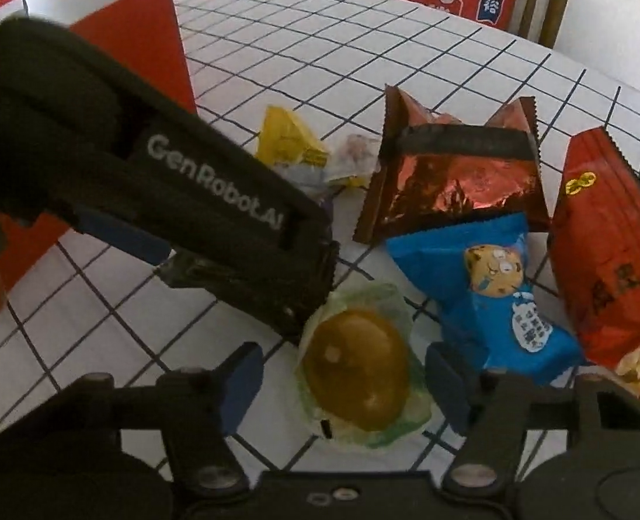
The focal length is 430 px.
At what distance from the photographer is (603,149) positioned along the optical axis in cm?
15.0

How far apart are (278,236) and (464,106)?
0.242 meters

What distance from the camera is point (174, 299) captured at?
0.648 ft

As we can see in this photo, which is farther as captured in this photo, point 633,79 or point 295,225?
point 633,79

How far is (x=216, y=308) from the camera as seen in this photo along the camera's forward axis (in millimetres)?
194

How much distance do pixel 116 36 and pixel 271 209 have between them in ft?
0.612

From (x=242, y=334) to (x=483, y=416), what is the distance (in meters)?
0.130

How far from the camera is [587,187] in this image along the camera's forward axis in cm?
14.9

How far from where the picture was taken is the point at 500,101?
0.288 m

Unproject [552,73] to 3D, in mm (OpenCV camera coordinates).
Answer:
(202, -164, 317)

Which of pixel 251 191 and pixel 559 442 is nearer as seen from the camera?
pixel 251 191

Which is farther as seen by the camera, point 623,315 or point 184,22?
point 184,22

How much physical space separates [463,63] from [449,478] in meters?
0.347

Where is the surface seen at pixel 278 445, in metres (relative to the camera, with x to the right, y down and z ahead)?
(-0.016, 0.071, 0.155)

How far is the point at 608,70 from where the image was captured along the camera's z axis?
765 mm

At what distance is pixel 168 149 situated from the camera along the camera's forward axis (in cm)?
7.2

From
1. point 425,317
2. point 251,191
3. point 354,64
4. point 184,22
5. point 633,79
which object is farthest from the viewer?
point 633,79

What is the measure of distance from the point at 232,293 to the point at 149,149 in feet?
0.338

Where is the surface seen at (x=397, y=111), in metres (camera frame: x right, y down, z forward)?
(0.038, -0.074, 0.205)

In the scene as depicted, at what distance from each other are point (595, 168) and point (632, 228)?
0.122 ft

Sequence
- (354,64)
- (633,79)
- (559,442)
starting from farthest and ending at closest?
(633,79), (354,64), (559,442)

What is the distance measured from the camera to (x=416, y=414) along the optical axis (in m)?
0.129

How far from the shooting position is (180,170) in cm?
7.4
